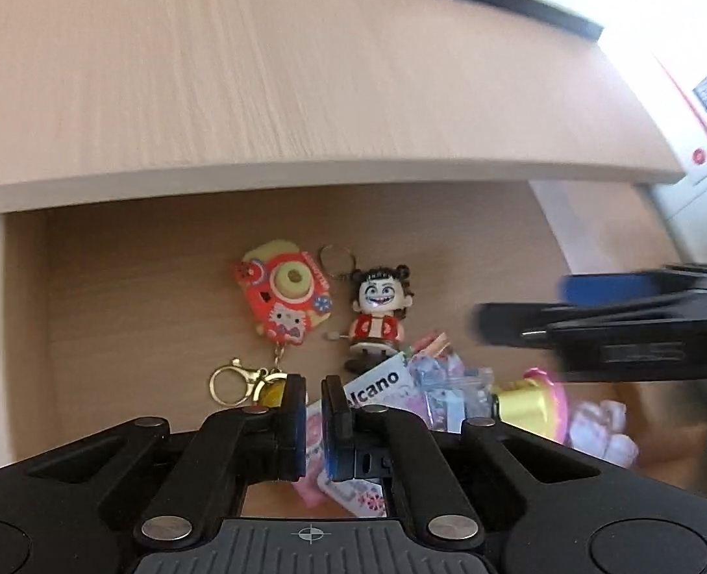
Input: How far is the spot at x=182, y=482 from me, looking through this camera? Measure in centimeters. No need to be exact.
Output: 7
Input: Please report the distance between the lens and the spot at x=384, y=528. Measure in centimeters. No need to be exact.
Output: 6
Input: what is distance of the spot at x=619, y=496 to the camera
Measure in centimeters. No need to be exact.
Output: 7
